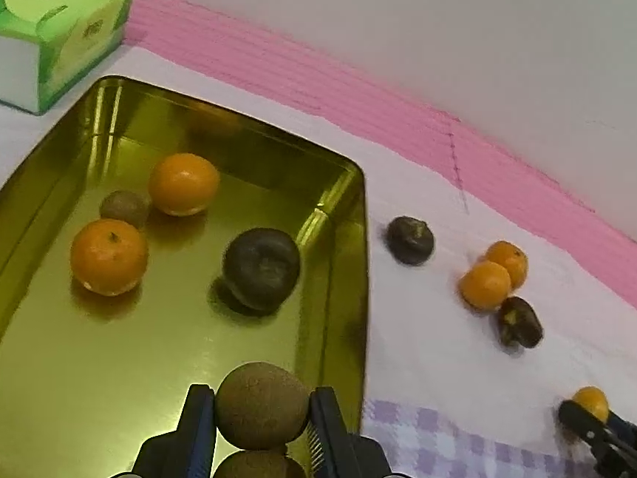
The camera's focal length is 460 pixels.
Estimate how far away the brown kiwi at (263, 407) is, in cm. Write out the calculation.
Physical size ≈ 2.3 cm
Endpoints: (263, 362), (263, 450)
Apparent size = 450 − 362 = 88 px
Distance from the camera = focal length × physical size ÷ apparent size = 460 × 2.3 ÷ 88 = 12.0 cm
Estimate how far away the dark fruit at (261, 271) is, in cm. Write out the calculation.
Physical size ≈ 4.1 cm
Endpoints: (222, 259), (296, 283)
Apparent size = √((296 − 222)² + (283 − 259)²) = 78 px
Distance from the camera = focal length × physical size ÷ apparent size = 460 × 4.1 ÷ 78 = 24.2 cm
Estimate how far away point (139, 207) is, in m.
0.238
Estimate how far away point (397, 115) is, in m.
0.435
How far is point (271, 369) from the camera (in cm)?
11.7
